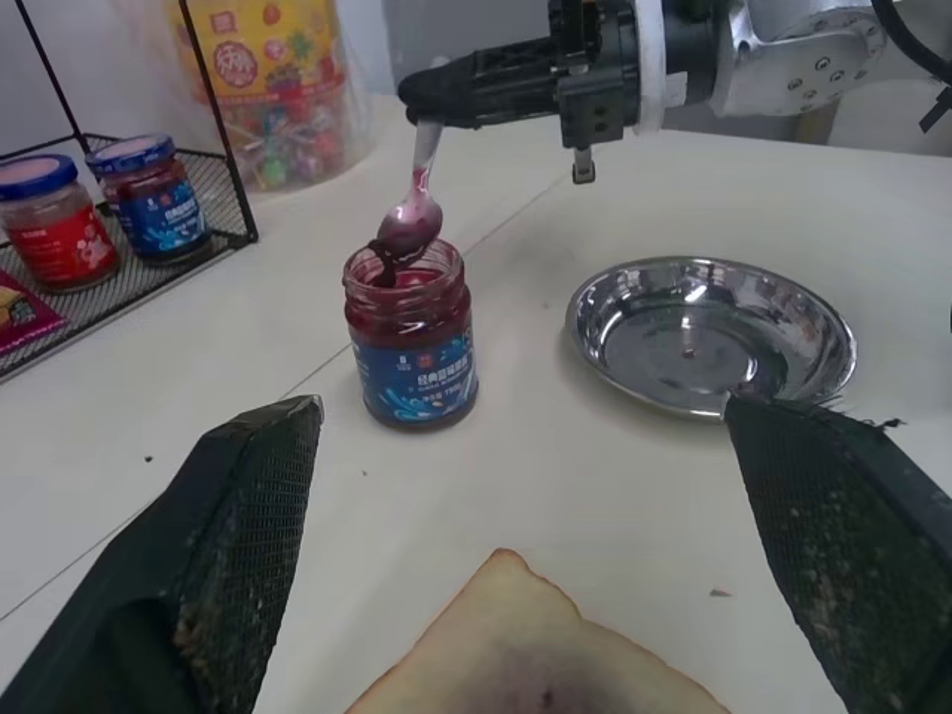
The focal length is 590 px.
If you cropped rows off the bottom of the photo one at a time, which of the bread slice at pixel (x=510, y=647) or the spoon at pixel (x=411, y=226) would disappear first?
the bread slice

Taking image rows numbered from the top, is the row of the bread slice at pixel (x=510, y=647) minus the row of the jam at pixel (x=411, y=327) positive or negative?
positive

